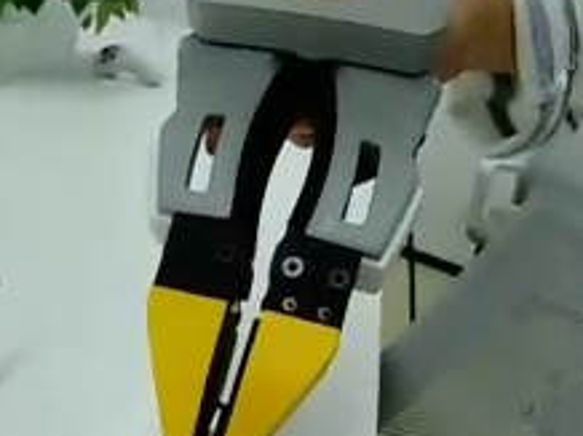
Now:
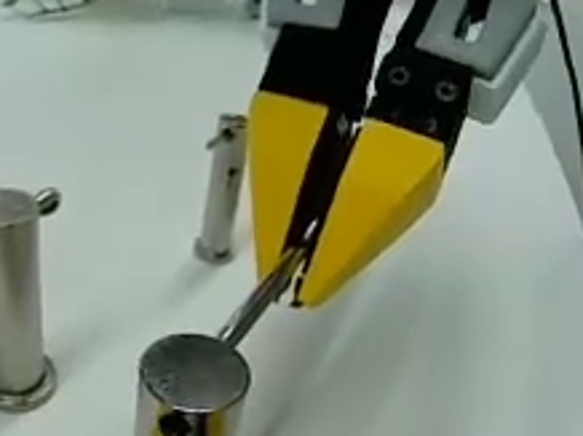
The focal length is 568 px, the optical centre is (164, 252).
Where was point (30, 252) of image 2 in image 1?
out of view
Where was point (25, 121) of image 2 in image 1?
out of view
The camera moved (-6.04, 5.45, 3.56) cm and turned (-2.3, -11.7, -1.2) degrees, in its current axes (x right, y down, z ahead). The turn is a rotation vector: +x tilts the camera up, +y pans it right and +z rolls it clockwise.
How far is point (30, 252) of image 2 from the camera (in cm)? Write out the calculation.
Same point in image 1: out of view, so can't triangulate
Depth by eye ≈ 14.5 cm
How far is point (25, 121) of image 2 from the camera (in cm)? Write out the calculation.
Same point in image 1: out of view, so can't triangulate
Depth by eye ≈ 36.9 cm
